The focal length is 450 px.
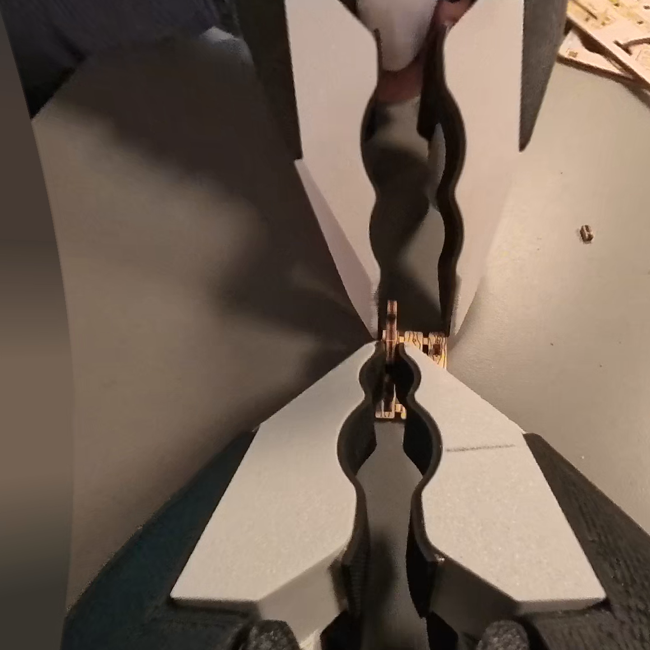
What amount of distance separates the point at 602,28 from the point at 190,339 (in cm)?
25.7

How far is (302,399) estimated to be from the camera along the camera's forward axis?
0.108 m

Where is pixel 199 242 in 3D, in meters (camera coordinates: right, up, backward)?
(-0.050, 0.031, -0.210)

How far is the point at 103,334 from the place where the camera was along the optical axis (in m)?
0.192

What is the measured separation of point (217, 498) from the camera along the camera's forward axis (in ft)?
0.266

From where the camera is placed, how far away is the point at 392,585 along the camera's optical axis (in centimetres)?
12.8

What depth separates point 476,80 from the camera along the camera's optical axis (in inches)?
5.69

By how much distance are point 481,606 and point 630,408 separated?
0.122m

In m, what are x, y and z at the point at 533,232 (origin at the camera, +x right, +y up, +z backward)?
(0.090, 0.037, -0.189)

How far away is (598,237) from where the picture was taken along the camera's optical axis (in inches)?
7.21

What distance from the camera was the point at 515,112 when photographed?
14.6 cm

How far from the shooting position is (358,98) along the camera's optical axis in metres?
0.146

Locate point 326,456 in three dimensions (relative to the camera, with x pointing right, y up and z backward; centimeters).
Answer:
(0.1, -2.7, -8.8)

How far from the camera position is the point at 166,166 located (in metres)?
0.237
